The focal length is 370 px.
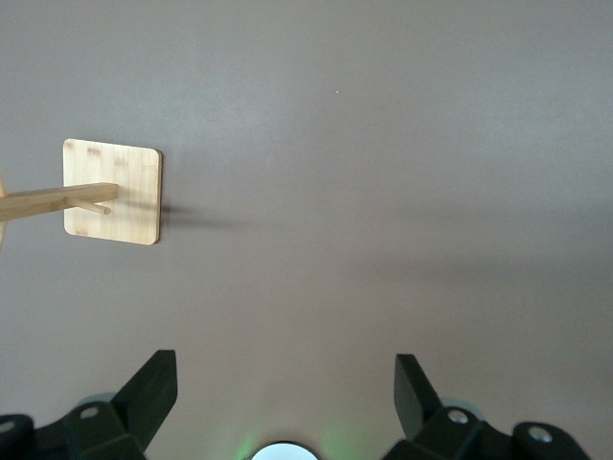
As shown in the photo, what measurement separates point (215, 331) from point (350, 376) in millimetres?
255

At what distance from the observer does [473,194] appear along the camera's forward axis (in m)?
0.59

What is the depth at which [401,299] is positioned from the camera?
63.3 centimetres

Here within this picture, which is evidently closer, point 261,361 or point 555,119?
point 555,119

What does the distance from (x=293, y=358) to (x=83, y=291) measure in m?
0.39

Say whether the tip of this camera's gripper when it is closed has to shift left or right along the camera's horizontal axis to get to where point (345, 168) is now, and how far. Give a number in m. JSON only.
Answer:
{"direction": "right", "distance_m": 0.067}

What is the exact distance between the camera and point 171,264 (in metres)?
0.64

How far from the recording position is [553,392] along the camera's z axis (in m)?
0.66

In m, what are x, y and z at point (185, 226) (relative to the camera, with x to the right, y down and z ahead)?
(-0.209, -0.013, 0.625)

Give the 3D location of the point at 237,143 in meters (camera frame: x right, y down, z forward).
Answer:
(-0.116, -0.145, 0.593)

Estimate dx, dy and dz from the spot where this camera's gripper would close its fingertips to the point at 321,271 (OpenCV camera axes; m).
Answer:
(0.030, 0.001, 0.465)

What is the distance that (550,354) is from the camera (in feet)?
2.10

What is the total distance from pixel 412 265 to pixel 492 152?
218 millimetres

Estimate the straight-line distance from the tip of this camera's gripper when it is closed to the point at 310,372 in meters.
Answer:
0.54

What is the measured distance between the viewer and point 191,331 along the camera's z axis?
664 millimetres

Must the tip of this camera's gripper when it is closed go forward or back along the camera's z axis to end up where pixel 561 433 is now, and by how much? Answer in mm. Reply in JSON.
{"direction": "back", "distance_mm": 68}

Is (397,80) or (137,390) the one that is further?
(397,80)

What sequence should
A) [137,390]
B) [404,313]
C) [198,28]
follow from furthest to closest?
[404,313], [198,28], [137,390]

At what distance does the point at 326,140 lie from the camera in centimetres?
58.5

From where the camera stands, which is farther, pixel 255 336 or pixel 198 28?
pixel 255 336

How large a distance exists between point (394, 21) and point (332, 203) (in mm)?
286

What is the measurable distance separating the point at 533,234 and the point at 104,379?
80.3 centimetres

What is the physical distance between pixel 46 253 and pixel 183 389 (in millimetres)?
345

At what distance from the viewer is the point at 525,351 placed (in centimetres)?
64.2

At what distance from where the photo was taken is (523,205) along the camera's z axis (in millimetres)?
592

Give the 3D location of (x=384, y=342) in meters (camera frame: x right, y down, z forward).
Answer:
(0.132, 0.190, 0.650)

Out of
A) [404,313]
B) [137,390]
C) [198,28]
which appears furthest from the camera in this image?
[404,313]
